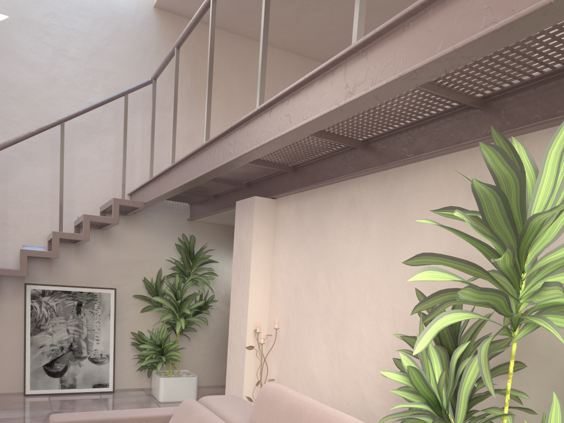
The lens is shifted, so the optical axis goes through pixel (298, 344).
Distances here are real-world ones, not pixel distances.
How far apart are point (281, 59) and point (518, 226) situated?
236 inches

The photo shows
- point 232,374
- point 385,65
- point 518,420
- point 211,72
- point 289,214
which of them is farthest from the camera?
point 232,374

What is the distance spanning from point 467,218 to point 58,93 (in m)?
5.35

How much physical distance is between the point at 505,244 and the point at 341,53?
1.06 m

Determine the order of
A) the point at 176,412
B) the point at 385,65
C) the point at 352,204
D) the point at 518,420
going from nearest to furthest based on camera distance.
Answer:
the point at 385,65 < the point at 518,420 < the point at 176,412 < the point at 352,204

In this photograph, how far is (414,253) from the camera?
8.47ft

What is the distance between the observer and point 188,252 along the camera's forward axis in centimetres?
569

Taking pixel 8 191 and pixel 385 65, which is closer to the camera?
pixel 385 65

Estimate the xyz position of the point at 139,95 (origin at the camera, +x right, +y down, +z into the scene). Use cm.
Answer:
(-177, -276, 552)

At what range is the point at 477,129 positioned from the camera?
2212mm

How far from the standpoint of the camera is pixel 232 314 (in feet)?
14.1

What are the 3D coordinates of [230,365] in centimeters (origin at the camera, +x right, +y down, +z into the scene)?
(-59, 18, 433)

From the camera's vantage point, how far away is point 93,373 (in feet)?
18.1

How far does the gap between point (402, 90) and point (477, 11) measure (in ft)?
1.16

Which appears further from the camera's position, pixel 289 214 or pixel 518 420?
pixel 289 214

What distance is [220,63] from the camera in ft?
19.4

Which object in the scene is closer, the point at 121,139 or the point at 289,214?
the point at 289,214

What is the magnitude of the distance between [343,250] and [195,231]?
3353 millimetres

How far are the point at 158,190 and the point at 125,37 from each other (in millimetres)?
2233

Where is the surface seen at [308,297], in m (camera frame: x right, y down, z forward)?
(0.07, -0.33, 3.54)

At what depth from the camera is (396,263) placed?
270 cm

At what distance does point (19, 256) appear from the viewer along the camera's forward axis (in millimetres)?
5183

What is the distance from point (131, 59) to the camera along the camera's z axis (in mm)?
5436
